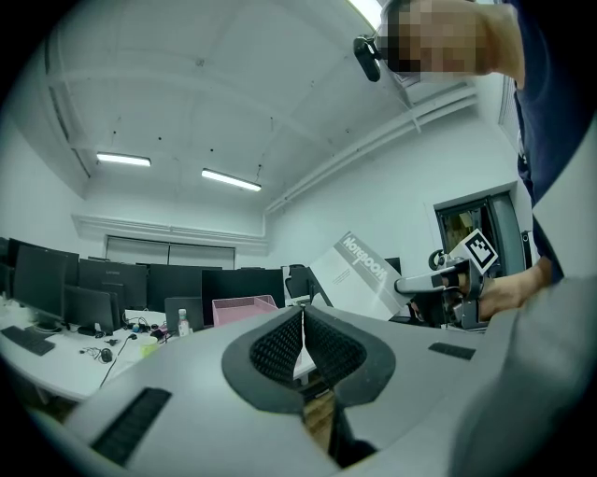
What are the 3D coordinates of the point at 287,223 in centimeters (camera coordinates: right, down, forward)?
(-28.8, -38.5, 359.1)

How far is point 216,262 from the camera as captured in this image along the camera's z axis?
3.353 m

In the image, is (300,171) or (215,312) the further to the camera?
(300,171)

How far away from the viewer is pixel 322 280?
0.295m

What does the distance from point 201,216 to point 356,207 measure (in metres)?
3.366

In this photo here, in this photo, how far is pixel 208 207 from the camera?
3.109 meters

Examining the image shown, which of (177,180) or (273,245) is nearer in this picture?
(177,180)

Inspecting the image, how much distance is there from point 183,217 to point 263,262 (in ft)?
7.970

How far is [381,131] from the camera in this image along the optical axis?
1511 mm

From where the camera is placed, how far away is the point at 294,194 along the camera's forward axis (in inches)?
121.55

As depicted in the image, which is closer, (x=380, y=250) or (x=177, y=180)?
(x=380, y=250)

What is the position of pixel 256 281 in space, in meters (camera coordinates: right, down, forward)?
(-0.266, 0.272, 0.851)

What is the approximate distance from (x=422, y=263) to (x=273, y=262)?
3356 millimetres

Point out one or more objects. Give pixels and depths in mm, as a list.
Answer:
- organizer (241,309): 671 mm
- notebook (360,275): 255 mm

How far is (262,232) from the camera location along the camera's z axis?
385.6cm

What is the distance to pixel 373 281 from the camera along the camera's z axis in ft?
0.771

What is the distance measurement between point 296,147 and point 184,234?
3.026 meters

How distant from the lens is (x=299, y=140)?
2.231 meters
